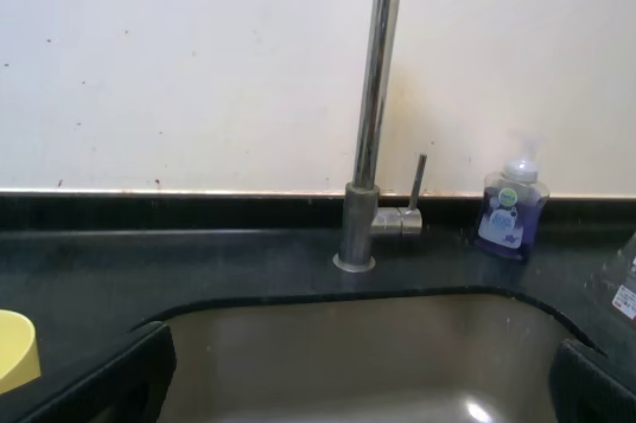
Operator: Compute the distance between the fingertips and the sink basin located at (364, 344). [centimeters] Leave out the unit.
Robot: 33.7
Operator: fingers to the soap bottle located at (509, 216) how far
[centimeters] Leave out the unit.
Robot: 44.0
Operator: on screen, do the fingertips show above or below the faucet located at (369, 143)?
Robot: below
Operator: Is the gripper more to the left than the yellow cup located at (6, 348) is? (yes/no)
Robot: no
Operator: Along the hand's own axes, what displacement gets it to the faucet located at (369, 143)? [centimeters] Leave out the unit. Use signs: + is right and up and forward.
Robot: (0.2, -4.6, 30.3)
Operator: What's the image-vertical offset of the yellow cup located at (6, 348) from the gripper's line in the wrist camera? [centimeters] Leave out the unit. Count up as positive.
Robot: -9.8
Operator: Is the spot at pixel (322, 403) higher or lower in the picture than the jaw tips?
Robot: lower
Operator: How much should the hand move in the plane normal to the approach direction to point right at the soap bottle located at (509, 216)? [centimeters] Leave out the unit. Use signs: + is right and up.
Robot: (18.2, -16.0)
